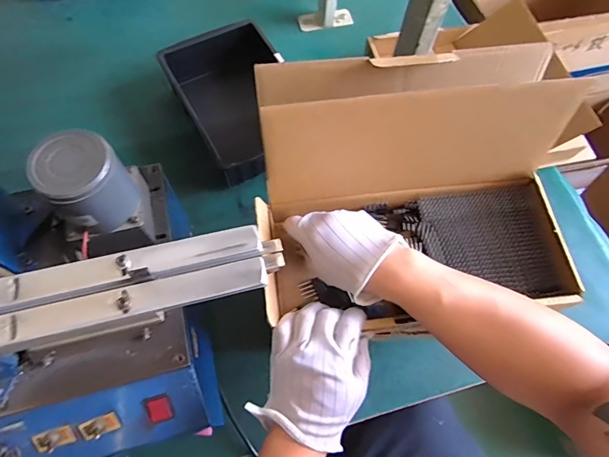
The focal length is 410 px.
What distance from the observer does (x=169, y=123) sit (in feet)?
2.61

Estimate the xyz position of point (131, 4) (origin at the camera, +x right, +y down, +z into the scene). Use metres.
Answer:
(-0.376, -0.486, 0.890)

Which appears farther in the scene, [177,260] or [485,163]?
[485,163]

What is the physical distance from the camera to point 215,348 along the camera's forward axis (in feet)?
2.07

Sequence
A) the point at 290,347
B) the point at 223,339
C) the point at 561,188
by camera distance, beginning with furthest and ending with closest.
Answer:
the point at 561,188 > the point at 223,339 > the point at 290,347

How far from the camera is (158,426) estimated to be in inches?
17.54

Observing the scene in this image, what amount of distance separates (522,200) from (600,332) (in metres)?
0.33

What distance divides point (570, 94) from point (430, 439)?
0.52 metres

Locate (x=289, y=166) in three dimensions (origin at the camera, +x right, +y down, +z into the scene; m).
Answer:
(-0.017, -0.068, 0.449)

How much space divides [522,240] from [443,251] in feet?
0.32

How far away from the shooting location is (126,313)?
1.072ft

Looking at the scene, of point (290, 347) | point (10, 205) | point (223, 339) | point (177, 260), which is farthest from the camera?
point (223, 339)

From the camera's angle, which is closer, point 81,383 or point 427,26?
point 81,383

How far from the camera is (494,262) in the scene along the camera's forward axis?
482 mm

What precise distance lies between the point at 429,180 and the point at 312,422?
30.7cm

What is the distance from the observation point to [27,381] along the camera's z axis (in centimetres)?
41.7

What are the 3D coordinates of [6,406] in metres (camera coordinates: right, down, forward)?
(-0.297, 0.177, 0.408)

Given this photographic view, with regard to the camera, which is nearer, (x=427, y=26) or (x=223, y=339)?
(x=427, y=26)

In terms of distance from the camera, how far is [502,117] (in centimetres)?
45.0

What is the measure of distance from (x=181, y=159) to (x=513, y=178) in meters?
0.56

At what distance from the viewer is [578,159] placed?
80.6 cm

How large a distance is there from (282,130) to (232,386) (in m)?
0.42

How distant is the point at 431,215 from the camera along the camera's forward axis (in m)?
0.50
